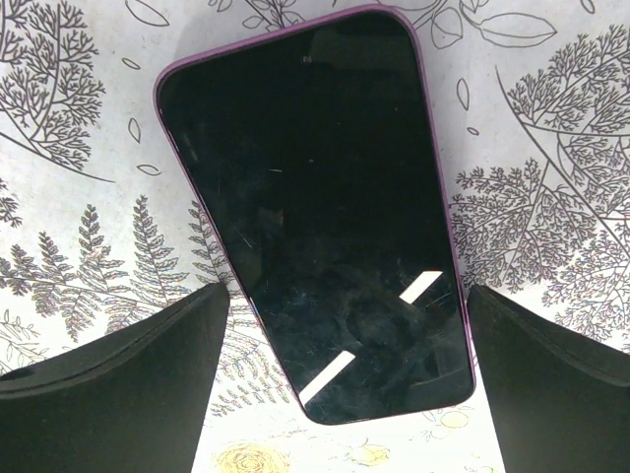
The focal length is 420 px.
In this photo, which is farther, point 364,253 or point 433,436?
point 433,436

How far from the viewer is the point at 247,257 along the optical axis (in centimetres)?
13.7

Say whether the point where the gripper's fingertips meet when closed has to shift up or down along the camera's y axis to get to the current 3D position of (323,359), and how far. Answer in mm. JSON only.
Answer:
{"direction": "down", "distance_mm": 25}

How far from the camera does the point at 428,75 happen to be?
0.12 meters

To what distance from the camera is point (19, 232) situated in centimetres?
15.0

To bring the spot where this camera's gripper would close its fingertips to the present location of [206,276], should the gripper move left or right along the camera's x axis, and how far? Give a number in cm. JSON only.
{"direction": "left", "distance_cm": 5.0}

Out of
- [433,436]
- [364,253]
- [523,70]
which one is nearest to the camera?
[523,70]

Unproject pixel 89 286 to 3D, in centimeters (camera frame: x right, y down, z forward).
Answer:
(-8.0, 1.8, 15.9)

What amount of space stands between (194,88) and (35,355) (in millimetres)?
133

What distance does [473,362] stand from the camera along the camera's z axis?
0.16m

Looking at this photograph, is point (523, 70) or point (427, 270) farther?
point (427, 270)

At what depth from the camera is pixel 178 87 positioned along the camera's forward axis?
0.11 metres

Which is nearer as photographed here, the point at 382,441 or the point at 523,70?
the point at 523,70

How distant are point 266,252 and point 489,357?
76mm

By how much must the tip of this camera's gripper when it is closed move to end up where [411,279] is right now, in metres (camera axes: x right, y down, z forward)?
(0.020, -0.006, -0.012)

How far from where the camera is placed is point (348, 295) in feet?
0.47

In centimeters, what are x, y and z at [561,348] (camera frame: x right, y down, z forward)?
(5.3, 2.4, 8.5)

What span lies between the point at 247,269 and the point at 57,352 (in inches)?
3.73

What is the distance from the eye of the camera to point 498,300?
0.12m

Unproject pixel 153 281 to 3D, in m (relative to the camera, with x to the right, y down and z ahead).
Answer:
(-0.057, 0.016, 0.155)

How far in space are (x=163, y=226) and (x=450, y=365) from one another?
0.11 metres

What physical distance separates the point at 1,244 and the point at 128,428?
0.10 meters

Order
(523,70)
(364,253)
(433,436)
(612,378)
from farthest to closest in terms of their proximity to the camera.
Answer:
(433,436) → (364,253) → (523,70) → (612,378)

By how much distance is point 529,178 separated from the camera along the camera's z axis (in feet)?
0.41

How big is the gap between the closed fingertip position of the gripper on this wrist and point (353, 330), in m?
0.01

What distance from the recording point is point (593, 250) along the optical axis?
0.14 meters

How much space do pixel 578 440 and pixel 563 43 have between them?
0.323ft
